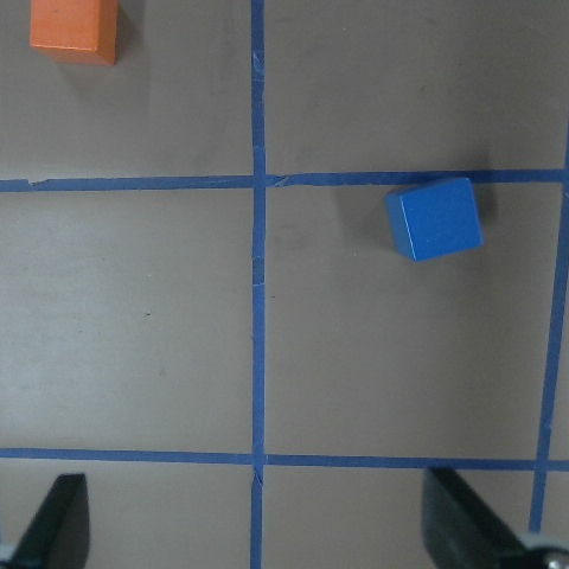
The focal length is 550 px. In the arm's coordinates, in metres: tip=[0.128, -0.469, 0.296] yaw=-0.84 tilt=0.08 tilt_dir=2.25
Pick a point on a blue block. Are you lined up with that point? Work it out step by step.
Blue block: at (434, 216)
Where the gripper would land: (257, 314)
Error right in the image ≈ 0.125 m
Error up in the image ≈ 0.077 m
Image right, in the arm's axes = (cos(yaw), sin(yaw)) = (cos(-0.84), sin(-0.84)) = (0.667, -0.745)
Image up, in the arm's axes = (-sin(yaw), cos(yaw)) = (0.745, 0.667)
Move = error right * image right + error up * image up = 0.125 * (0.667, -0.745) + 0.077 * (0.745, 0.667) = (0.141, -0.042) m
Goal = tip + move = (0.128, -0.469) + (0.141, -0.042) = (0.269, -0.511) m
Length of the move = sqrt(0.141^2 + (-0.042)^2) = 0.147 m
Lined up (within 0.02 m)? 0.147 >= 0.02, so no
